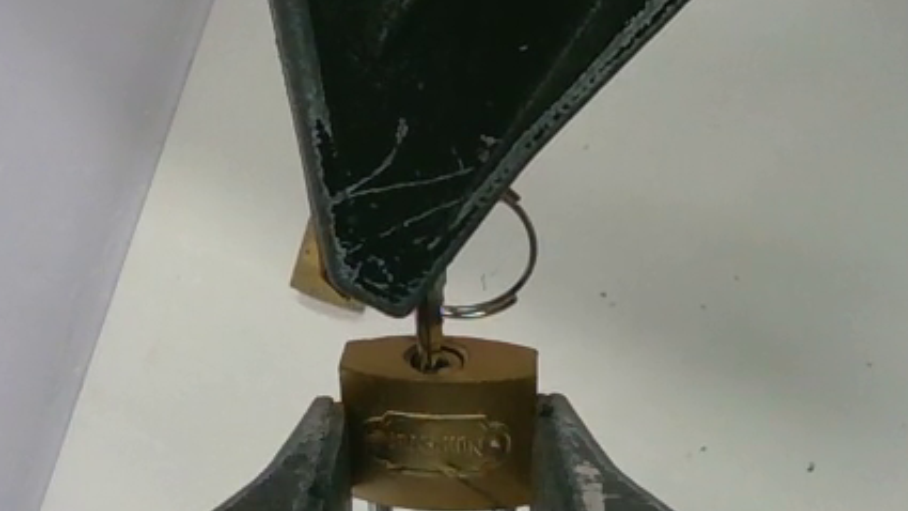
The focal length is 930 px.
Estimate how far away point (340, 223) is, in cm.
11.7
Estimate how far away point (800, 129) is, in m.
0.42
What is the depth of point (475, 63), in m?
0.11
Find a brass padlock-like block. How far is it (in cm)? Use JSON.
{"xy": [441, 424], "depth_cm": 13.9}
